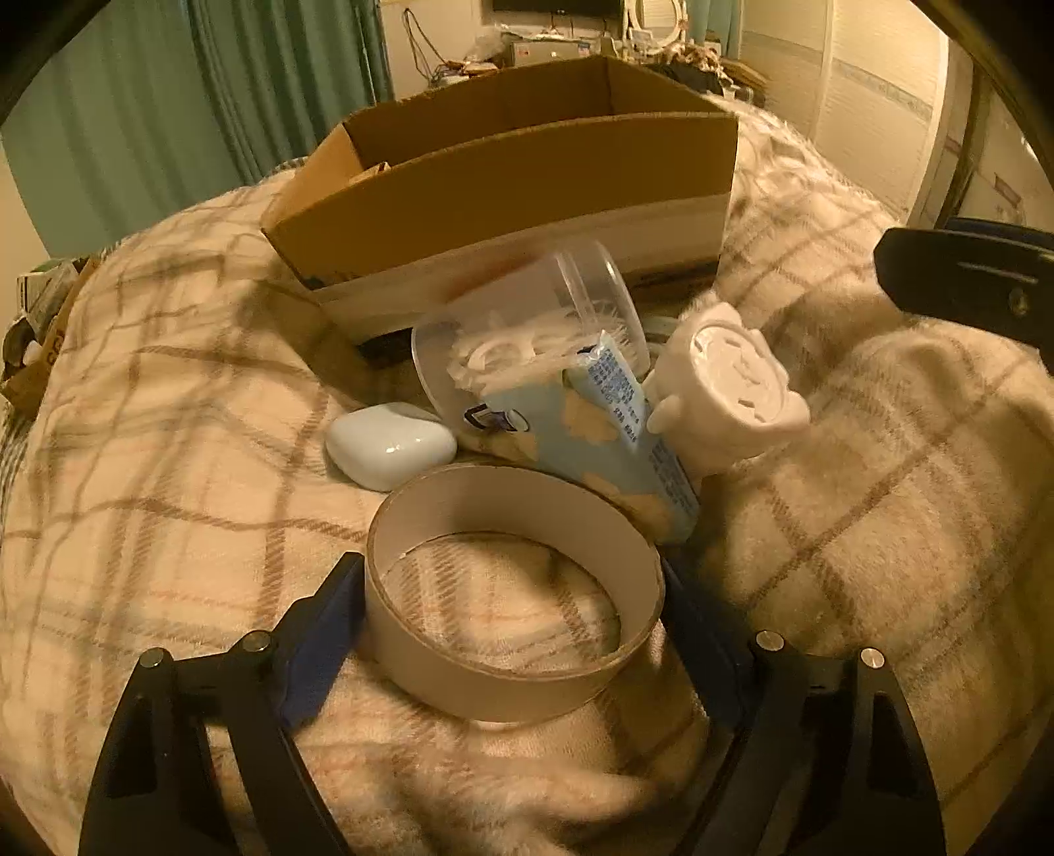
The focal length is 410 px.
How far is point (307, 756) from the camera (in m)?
0.057
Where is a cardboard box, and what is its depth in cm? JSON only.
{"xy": [514, 177], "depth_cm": 13.5}
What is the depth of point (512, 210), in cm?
14.8
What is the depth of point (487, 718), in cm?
8.1
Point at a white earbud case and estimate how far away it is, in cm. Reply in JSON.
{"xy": [389, 444], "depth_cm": 15.3}
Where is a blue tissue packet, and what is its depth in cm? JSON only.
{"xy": [593, 434], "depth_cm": 11.2}
